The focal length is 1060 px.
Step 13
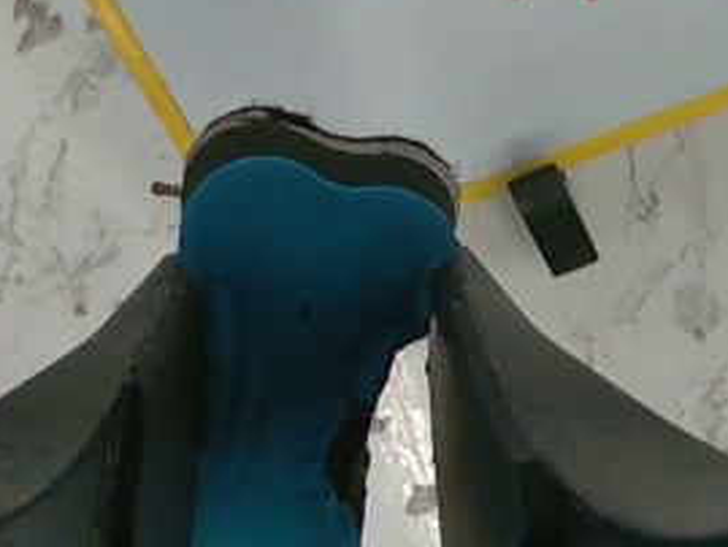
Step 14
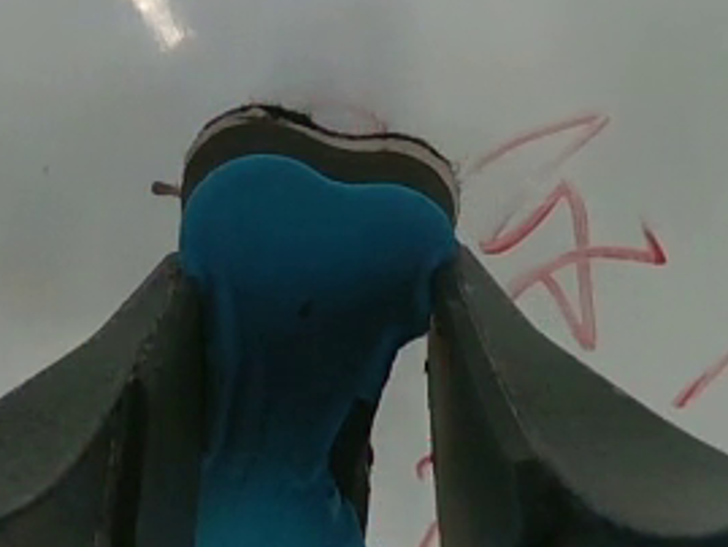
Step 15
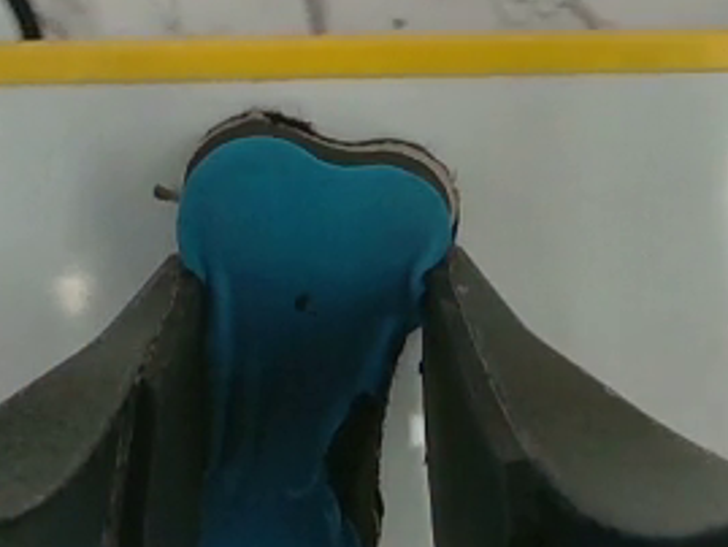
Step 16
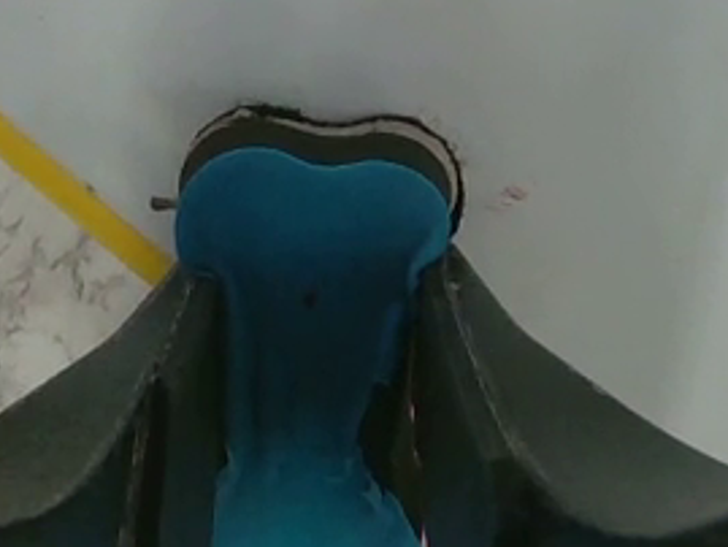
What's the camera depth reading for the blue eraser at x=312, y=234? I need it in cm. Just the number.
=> 12.9
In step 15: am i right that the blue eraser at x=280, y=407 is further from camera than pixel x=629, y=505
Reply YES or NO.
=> YES.
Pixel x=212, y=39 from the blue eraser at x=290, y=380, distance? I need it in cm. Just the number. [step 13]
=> 13.3
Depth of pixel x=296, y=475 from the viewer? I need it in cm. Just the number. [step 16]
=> 13.9
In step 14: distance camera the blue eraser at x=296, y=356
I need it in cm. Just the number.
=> 13.5
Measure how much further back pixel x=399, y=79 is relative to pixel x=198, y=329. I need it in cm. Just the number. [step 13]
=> 12.5
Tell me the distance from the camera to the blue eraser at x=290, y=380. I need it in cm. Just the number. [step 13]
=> 13.7
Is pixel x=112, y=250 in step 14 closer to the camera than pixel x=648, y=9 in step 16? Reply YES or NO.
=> NO.
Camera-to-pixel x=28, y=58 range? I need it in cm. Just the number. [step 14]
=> 16.9
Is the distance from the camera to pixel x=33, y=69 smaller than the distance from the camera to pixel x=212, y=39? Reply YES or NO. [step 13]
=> NO.
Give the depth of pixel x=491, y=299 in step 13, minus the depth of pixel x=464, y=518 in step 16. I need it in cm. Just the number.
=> 4.1
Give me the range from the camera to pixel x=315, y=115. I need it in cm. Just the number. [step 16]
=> 14.6
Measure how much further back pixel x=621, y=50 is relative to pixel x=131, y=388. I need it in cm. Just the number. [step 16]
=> 5.0
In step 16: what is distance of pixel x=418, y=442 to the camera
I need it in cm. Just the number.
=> 13.6
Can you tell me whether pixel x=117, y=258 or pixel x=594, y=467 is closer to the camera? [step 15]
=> pixel x=594, y=467
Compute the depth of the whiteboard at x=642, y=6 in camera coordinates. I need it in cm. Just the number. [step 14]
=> 16.7
